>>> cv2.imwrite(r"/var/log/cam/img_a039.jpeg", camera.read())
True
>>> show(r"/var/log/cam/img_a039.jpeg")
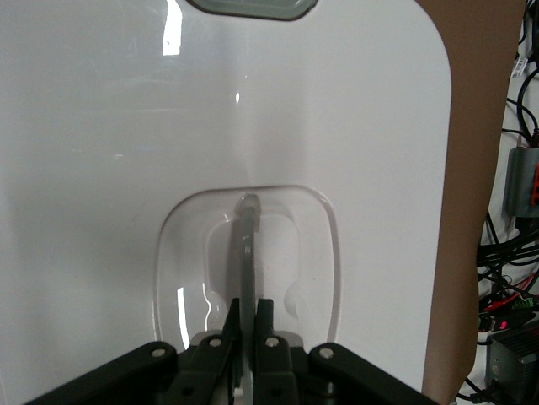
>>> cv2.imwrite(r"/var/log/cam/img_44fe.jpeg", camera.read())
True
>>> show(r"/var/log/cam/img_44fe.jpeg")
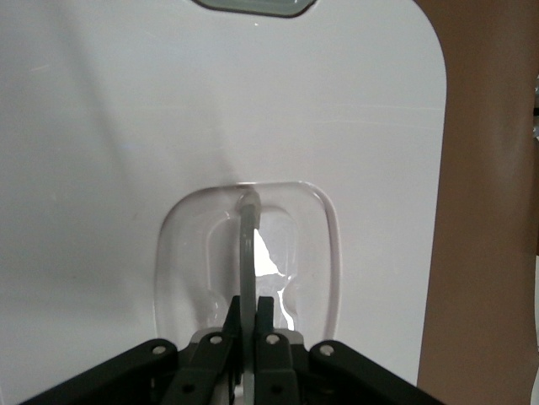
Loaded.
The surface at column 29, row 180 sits 5.3 in from the camera.
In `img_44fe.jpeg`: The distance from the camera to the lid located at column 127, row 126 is 5.4 in.
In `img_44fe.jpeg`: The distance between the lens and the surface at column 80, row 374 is 3.8 in.
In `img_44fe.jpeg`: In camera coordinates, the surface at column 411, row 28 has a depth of 7.2 in.
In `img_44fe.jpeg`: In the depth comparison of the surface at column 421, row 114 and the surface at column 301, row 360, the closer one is the surface at column 301, row 360.
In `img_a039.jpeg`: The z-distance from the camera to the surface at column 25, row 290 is 5.8 in.
